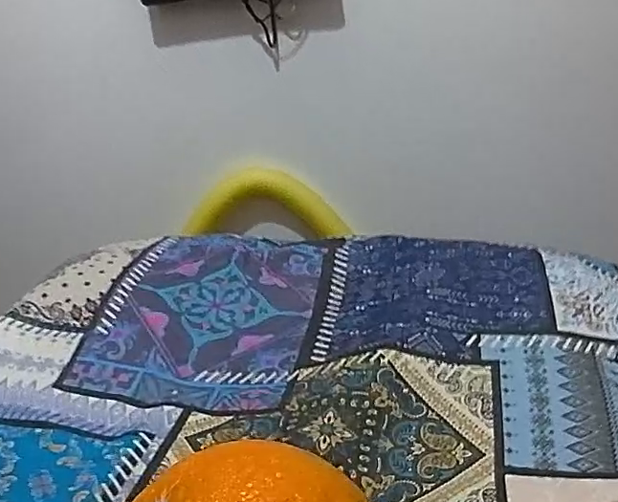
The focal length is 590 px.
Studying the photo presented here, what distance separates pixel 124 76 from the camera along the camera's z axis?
1289mm

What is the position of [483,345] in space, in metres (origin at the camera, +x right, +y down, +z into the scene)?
(0.141, 0.071, 0.460)

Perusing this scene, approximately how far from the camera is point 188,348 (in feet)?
1.672

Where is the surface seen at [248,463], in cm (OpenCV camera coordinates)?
(-1.1, 3.9, 10.3)

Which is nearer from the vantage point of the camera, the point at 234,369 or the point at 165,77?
the point at 234,369

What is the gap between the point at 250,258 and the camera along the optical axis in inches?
24.42

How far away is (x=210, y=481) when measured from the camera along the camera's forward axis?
0.324 ft

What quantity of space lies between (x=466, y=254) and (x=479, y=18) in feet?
2.681

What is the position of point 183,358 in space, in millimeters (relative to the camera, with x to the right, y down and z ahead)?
(-109, 92, 499)

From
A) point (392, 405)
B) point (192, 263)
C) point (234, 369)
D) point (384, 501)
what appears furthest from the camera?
point (192, 263)

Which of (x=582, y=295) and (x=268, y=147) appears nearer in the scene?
(x=582, y=295)

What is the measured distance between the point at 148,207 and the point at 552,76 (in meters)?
0.980

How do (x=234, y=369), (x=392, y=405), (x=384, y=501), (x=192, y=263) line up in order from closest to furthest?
(x=384, y=501)
(x=392, y=405)
(x=234, y=369)
(x=192, y=263)

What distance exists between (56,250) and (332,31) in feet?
2.887

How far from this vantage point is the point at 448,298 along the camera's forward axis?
19.89 inches

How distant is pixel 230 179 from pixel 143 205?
0.230 meters

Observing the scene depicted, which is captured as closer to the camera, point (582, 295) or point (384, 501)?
point (384, 501)

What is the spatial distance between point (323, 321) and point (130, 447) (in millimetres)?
213

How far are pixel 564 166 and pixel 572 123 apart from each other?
0.101 metres

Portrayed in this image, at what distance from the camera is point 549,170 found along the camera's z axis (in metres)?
1.262

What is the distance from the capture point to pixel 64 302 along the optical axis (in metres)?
0.545

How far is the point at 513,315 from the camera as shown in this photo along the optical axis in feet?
1.592

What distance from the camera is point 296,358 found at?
0.493m
